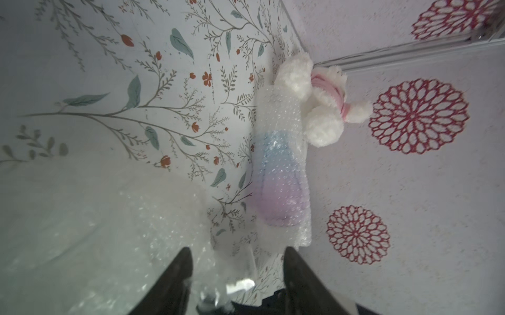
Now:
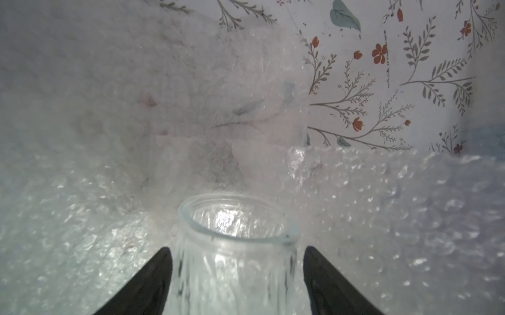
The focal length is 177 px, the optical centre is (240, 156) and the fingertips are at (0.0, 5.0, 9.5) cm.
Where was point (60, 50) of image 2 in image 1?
out of view
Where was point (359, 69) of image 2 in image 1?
[194, 87]
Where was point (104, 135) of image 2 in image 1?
out of view
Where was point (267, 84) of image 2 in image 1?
[110, 81]
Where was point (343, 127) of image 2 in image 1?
[185, 128]
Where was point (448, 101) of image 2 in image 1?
[246, 118]
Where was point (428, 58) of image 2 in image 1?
[235, 90]
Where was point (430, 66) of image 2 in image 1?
[236, 95]
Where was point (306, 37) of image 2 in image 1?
[150, 49]
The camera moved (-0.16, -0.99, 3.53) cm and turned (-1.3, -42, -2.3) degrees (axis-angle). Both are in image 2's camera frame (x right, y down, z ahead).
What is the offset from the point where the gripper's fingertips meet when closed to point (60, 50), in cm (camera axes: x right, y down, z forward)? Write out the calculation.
Same point in image 1: out of view, so can't triangulate
Estimated depth ≈ 10.6 cm
Right of the camera ≈ -10.8 cm
Down from the camera ≈ -6.0 cm
Offset = (right, down, depth) - fingertips = (-10.8, -6.0, 10.6) - (0.0, 5.0, 9.5) = (-10.8, -11.0, 1.1) cm
Between the fingers? no
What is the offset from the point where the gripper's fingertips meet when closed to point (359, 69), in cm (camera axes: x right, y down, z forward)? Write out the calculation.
Same point in image 1: (194, 87)
Lens distortion: small
With the camera's turn undone = (194, 87) rotated by (1.3, 42, 2.3) degrees = (336, 76)
Shift in x = 336 - 359 = -23 px
Pixels from centre = 336 - 240 = 96 px
Depth = (focal length · move right - pixels from centre · move ahead) / shift = (177 · (-0.16) - 96 · 3.53) / (-23) = (-28.32 - 338.88) / (-23) = -367.2 / (-23) = 16.0 cm
Right of the camera ≈ 10.9 cm
Down from the camera ≈ -7.4 cm
Offset = (right, down, depth) - fingertips = (10.9, -7.4, 16.0) - (0.0, 5.0, 9.5) = (10.9, -12.4, 6.5) cm
Between the fingers? no
